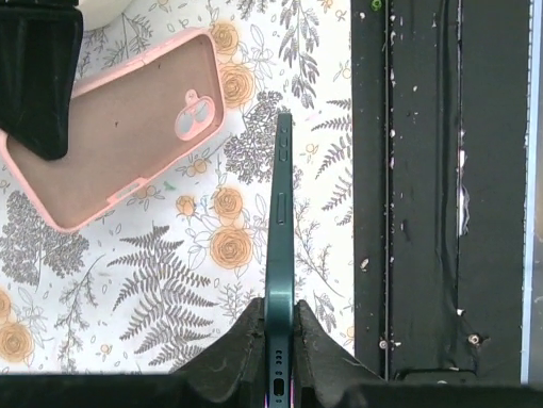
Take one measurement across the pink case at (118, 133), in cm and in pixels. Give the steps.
Real span: about 14.9 cm
Edges: (22, 187), (219, 78)
Span in the image = sqrt((219 - 22)^2 + (187 - 78)^2) = 225 px
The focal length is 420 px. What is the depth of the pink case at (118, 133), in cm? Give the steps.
Depth = focal length * real span / span in the image = 420 * 14.9 / 225 = 27.8 cm
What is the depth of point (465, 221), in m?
0.37
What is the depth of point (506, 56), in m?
0.36
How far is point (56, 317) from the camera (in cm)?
40.1
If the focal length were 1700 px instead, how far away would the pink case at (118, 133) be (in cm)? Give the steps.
Depth = focal length * real span / span in the image = 1700 * 14.9 / 225 = 112.6 cm
